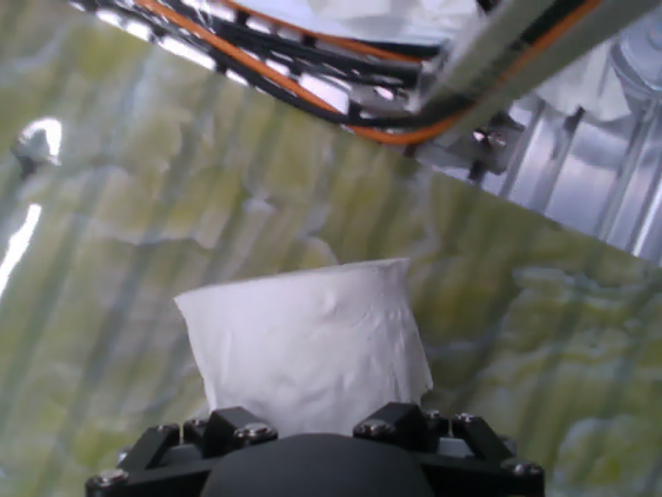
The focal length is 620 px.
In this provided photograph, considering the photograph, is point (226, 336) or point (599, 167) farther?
point (599, 167)

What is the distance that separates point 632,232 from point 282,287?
0.267 m

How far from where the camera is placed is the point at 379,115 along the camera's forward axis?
1.140 ft

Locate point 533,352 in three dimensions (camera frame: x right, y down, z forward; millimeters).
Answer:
(116, 60, 362)

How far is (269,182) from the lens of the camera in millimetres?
357

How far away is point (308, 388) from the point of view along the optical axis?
17.2 centimetres

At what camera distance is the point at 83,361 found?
1.152 ft

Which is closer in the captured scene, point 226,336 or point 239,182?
point 226,336

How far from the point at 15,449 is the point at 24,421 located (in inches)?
0.63

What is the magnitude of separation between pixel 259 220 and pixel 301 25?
0.367 ft

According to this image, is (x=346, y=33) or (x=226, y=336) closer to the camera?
(x=226, y=336)

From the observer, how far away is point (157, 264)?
35.3 cm

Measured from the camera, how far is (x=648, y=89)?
0.362 metres

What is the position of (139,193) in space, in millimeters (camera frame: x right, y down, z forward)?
(-109, -31, 353)

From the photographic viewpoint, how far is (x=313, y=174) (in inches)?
14.09

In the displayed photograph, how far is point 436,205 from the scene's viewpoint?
0.361 meters

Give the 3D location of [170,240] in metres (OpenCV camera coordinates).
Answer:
(-0.092, -0.004, 0.354)

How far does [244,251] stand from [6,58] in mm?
172

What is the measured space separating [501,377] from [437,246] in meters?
0.084

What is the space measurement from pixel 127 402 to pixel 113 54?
19.7 centimetres

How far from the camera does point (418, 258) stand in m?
0.360
